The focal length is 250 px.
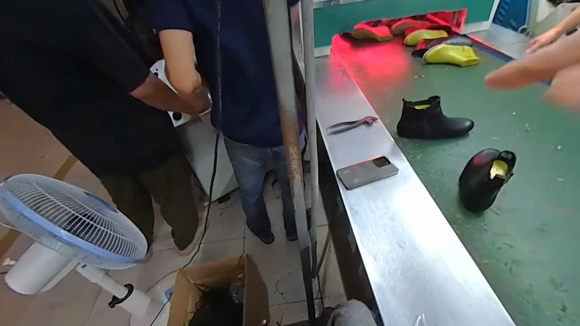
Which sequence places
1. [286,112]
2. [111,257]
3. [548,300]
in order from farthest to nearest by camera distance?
[111,257], [548,300], [286,112]

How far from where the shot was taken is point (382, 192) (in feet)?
2.364

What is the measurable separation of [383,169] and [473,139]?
37.2cm

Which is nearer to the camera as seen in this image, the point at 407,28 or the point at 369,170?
the point at 369,170

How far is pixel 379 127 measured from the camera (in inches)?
36.53

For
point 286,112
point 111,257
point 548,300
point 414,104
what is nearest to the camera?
point 286,112

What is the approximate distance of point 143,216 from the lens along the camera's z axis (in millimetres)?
1288

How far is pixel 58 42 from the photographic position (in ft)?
1.630

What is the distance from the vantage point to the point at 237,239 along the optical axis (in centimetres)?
156.5

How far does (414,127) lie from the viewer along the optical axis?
876mm

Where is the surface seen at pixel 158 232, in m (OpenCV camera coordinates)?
(-0.838, 0.441, 1.594)

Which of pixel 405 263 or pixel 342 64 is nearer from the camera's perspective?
pixel 405 263

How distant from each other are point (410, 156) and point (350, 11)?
0.955 meters

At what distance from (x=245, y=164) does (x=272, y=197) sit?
2.919ft

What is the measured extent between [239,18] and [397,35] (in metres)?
1.283

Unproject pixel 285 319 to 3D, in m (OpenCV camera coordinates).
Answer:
(-0.021, 0.749, 1.201)

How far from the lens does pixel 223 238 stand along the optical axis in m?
1.551

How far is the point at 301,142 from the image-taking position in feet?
1.584

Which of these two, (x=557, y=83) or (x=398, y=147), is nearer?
(x=557, y=83)

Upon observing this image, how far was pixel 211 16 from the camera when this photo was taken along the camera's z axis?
65.6 centimetres

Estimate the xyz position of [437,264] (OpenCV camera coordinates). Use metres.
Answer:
(0.326, 0.225, 0.555)

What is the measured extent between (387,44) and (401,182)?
1.193 meters

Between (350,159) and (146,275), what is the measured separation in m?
1.392
